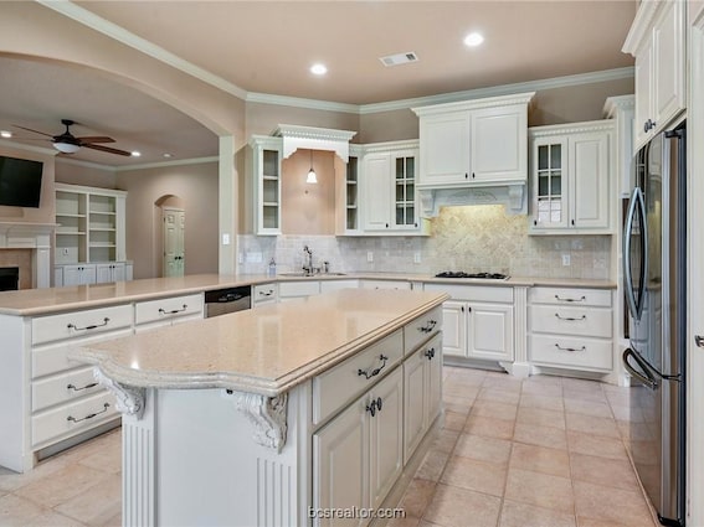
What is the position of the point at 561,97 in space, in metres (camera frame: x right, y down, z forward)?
(2.13, -1.69, 4.35)

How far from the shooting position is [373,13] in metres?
3.15

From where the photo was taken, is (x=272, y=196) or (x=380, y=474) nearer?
(x=380, y=474)

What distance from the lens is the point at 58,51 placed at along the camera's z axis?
9.96ft

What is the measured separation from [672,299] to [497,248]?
114 inches

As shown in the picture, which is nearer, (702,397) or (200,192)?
(702,397)

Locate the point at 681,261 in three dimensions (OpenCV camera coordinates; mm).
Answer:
(1317, -10, 1715)

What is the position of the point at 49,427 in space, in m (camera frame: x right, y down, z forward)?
(-1.70, 0.92, 2.45)

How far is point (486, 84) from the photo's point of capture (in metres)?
4.49

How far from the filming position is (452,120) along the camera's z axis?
4365mm

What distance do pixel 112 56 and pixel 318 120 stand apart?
2.26 metres

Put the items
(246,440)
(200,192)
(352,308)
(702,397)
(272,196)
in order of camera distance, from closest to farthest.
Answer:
(246,440) < (702,397) < (352,308) < (272,196) < (200,192)

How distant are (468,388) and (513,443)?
1009mm

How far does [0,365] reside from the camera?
2383 millimetres

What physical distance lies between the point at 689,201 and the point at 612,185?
8.02 feet

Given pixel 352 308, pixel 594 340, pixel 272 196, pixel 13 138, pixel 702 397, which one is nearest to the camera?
pixel 702 397

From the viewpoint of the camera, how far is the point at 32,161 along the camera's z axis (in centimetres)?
707

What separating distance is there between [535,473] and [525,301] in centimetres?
189

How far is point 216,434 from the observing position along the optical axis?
4.22 ft

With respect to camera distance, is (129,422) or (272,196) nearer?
(129,422)

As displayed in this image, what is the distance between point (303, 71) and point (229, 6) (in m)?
1.19

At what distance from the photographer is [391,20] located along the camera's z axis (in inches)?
128

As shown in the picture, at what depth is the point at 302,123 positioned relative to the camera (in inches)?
198
